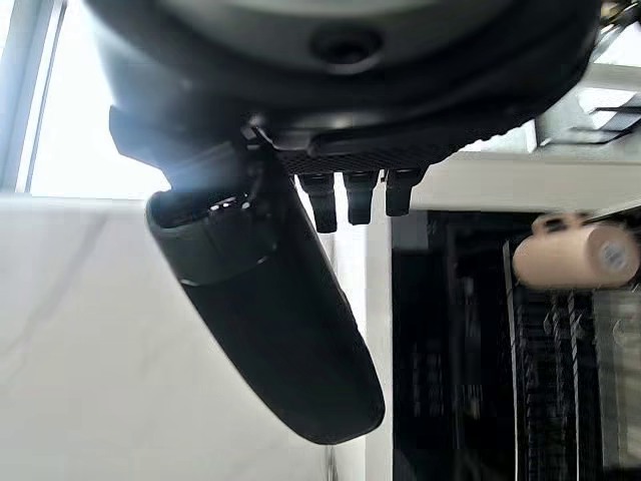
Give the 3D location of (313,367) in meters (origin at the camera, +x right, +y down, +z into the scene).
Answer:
(-0.001, 0.028, 0.074)

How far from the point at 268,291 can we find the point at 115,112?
0.137 ft

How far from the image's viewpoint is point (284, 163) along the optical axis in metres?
0.07

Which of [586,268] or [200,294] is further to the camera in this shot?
[586,268]

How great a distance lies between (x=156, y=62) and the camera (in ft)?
0.14

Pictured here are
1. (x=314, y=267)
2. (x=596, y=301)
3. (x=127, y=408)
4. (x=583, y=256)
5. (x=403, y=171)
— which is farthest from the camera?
(x=127, y=408)

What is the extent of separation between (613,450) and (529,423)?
0.484 ft

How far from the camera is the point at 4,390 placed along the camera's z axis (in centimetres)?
53.5

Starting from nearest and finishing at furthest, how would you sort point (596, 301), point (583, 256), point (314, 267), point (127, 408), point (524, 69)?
1. point (524, 69)
2. point (314, 267)
3. point (583, 256)
4. point (596, 301)
5. point (127, 408)

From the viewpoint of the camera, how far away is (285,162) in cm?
6.9

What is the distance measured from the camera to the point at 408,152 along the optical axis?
0.214 ft

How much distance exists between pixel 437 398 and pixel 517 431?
12.9cm

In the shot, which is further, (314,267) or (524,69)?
(314,267)

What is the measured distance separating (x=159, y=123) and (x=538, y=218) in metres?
0.55

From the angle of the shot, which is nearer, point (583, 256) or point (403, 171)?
point (403, 171)

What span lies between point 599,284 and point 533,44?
1.566 feet

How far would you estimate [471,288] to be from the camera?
0.45 meters

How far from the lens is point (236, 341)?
2.70 inches

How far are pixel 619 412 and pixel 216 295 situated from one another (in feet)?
2.15

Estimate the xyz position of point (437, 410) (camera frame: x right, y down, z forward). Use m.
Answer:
(0.163, 0.220, 0.422)

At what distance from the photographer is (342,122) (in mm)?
52

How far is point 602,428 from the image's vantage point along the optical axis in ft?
1.46

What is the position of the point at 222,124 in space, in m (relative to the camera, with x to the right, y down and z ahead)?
(-0.017, -0.022, 0.052)
